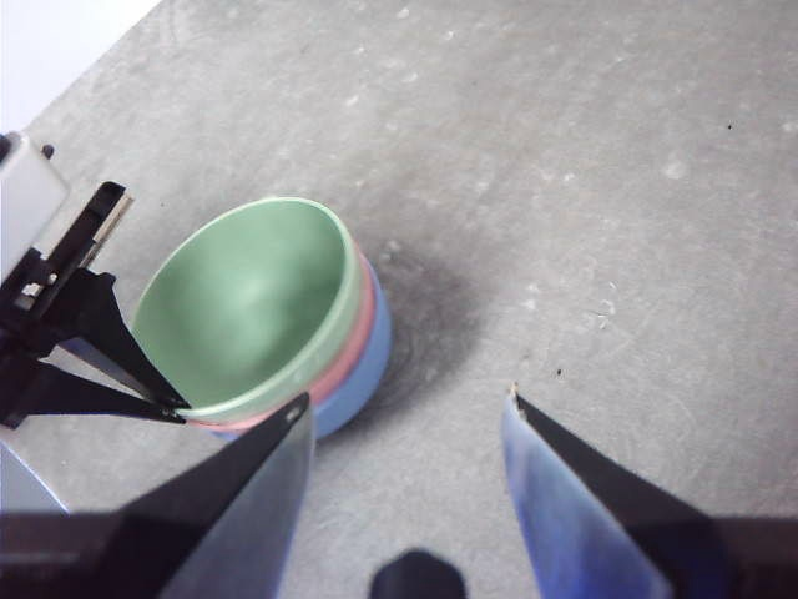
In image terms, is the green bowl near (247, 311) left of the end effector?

yep

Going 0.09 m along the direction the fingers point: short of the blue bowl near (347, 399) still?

yep

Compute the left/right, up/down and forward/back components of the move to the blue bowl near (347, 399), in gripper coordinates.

left 0.035 m, down 0.098 m, forward 0.163 m

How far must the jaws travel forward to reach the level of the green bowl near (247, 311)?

0.251 m

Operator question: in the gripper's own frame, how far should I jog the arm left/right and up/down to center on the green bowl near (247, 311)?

left 0.113 m, down 0.080 m

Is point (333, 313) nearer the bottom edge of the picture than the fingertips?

nope

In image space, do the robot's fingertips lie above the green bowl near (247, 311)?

nope

